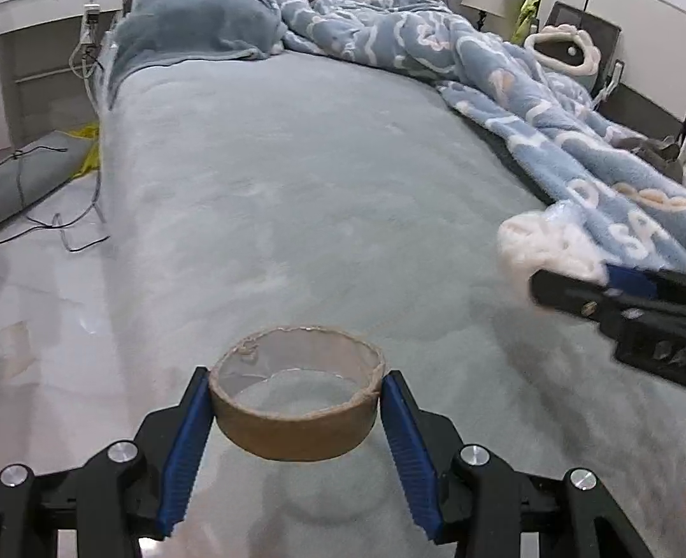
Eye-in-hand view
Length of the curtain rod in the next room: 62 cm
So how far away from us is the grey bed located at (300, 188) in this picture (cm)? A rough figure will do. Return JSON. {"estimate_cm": 33}
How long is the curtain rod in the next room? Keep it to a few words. It's 62 cm long.
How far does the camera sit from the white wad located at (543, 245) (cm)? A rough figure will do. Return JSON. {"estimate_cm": 20}
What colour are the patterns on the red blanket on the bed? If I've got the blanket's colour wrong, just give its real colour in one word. Blue
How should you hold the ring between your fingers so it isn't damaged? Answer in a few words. Grip gently, without crushing it.
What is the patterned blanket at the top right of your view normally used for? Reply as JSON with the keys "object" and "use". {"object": "blanket", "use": "keeping a person warm in bed"}
